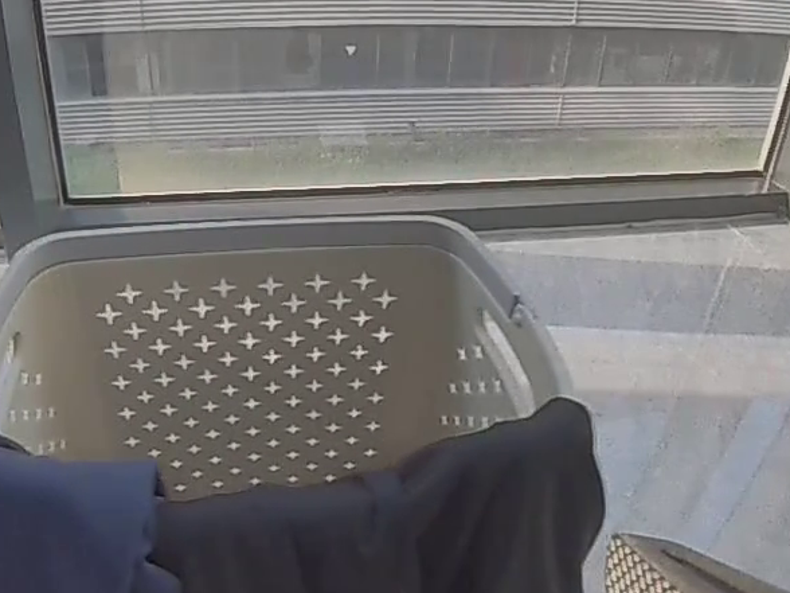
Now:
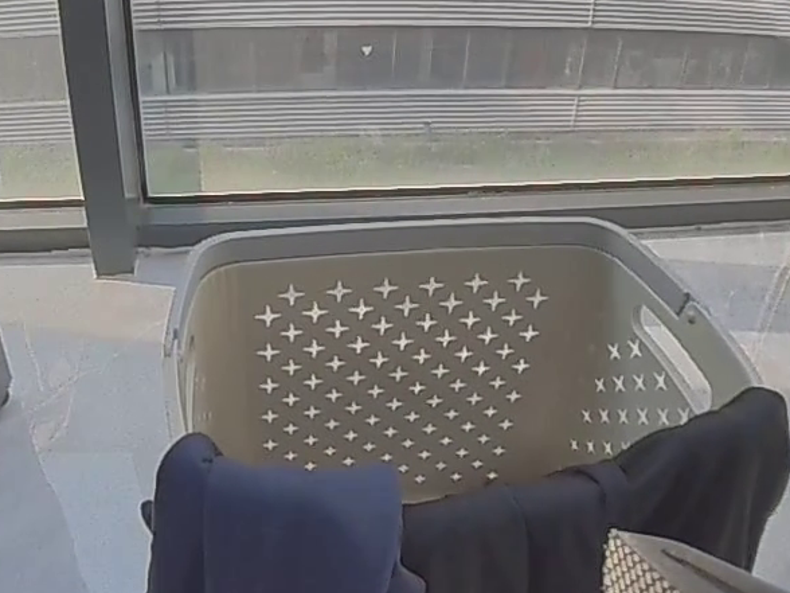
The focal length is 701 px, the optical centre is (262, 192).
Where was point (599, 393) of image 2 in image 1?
[453, 397]
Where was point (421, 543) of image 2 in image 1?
[175, 541]
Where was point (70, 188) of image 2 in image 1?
out of view
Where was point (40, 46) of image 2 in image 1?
out of view
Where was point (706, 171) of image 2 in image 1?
[640, 168]
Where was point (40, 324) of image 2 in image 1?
out of view
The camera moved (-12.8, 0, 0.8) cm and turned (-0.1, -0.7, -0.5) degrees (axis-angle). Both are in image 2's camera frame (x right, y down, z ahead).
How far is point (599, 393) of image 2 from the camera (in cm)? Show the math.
In image 1: (453, 397)
Lens distortion: too large to triangulate
Depth by eye: about 57.4 cm
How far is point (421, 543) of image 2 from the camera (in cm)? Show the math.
In image 1: (175, 541)
Lens distortion: too large to triangulate
Depth by eye: about 34.4 cm
